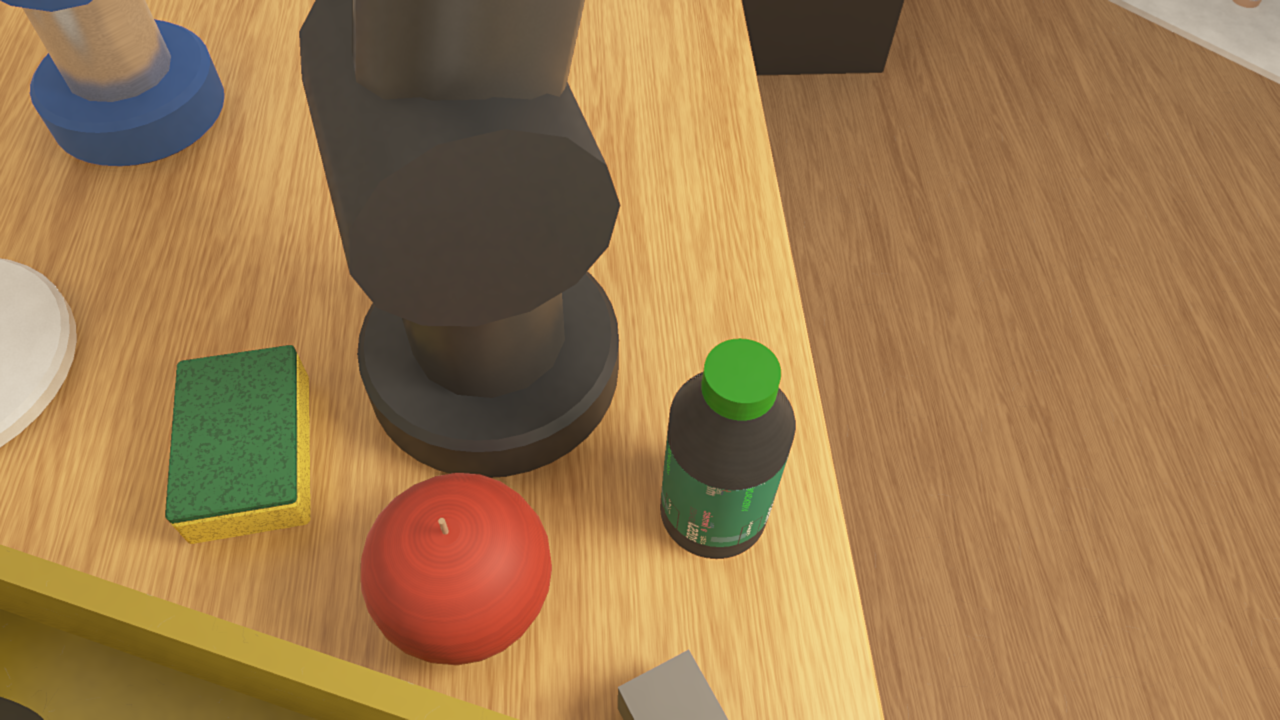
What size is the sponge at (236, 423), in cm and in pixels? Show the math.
Actual span ~ 9.1 cm
Edges: (235, 353), (238, 535)
Span in the image = sqrt((238 - 235)**2 + (535 - 353)**2) = 182 px
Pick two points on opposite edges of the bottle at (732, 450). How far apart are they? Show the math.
Actual span ~ 5.0 cm
Edges: (667, 430), (784, 466)
Span in the image = sqrt((784 - 667)**2 + (466 - 430)**2) = 122 px
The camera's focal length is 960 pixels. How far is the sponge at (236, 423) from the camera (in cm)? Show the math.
Distance = focal length * actual span / span in the image = 960 * 9.1 / 182 = 48.0 cm
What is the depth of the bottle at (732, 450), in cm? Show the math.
Distance = focal length * actual span / span in the image = 960 * 5.0 / 122 = 39.3 cm
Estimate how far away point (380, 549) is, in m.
0.39
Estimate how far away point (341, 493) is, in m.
0.47
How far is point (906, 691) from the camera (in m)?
1.04
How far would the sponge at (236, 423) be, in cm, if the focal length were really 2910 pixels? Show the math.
Distance = focal length * actual span / span in the image = 2910 * 9.1 / 182 = 145.5 cm
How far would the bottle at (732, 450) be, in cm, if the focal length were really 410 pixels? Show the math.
Distance = focal length * actual span / span in the image = 410 * 5.0 / 122 = 16.8 cm
